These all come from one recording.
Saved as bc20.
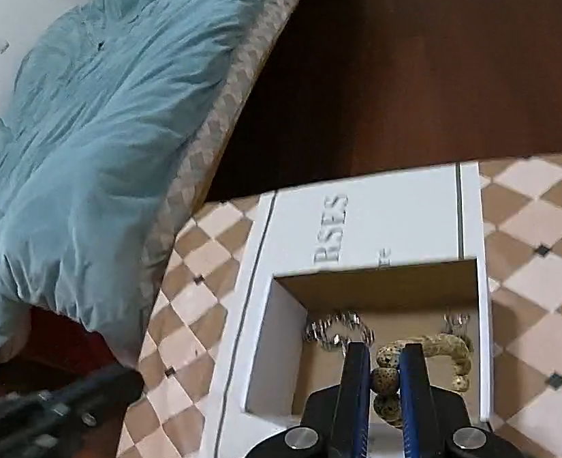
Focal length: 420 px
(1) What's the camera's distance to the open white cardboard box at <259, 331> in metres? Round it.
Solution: The estimated depth of the open white cardboard box at <259, 331> from the camera is 0.33 m.
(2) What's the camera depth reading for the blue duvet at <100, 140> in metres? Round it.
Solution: As far as I can tell, the blue duvet at <100, 140> is 0.60 m from the camera.
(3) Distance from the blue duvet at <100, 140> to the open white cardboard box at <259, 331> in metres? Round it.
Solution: Measured in 3D, the distance from the open white cardboard box at <259, 331> to the blue duvet at <100, 140> is 0.44 m.
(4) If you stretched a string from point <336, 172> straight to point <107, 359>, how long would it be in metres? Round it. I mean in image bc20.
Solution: Measured point to point, point <336, 172> and point <107, 359> are 0.81 m apart.
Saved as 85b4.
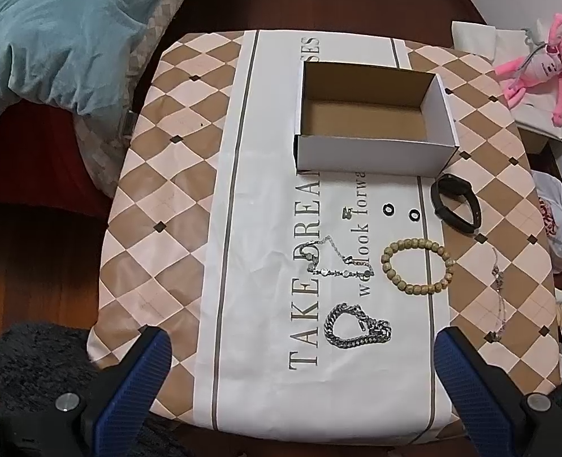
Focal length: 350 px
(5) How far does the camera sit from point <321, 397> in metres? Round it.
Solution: From the viewpoint of this photo, point <321, 397> is 0.32 m away.
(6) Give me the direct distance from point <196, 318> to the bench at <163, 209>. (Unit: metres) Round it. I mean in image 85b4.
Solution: The real-world distance between point <196, 318> and the bench at <163, 209> is approximately 0.14 m.
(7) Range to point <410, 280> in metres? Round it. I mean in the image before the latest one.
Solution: Point <410, 280> appears at a camera distance of 0.32 m.
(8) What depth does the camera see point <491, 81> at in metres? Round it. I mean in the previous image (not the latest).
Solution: Looking through the camera, point <491, 81> is about 1.13 m away.
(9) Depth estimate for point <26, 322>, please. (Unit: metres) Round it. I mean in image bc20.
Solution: Measured from the camera, point <26, 322> is 0.63 m away.
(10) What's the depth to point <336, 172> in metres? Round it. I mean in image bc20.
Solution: Point <336, 172> has a depth from the camera of 1.20 m.
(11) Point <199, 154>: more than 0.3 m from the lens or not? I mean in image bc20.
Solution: yes
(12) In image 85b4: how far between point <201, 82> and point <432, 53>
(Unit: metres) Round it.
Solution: Straight-line distance, point <201, 82> to point <432, 53>: 0.39 m.
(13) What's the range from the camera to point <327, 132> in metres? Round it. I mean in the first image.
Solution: The image puts point <327, 132> at a depth of 1.33 m.
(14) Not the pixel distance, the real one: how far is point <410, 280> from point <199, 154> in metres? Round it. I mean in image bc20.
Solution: The direct distance between point <410, 280> and point <199, 154> works out to 0.52 m.
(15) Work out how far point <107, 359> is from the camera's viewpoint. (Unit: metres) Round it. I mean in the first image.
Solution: Relative to the camera, point <107, 359> sits at a depth of 0.66 m.
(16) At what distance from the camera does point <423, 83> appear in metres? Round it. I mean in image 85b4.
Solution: The scene depth at point <423, 83> is 0.40 m.
